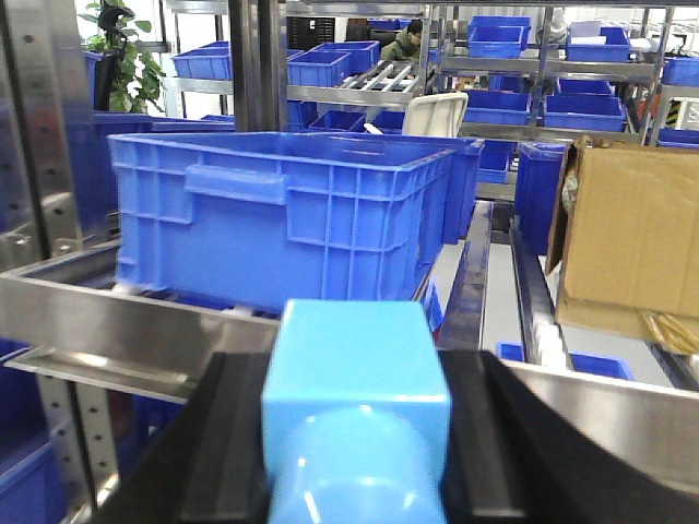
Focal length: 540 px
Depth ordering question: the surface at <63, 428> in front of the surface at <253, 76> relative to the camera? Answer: yep
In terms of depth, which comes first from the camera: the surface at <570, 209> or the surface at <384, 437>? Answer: the surface at <384, 437>
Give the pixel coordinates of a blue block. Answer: <355, 404>
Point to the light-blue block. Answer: <357, 371>
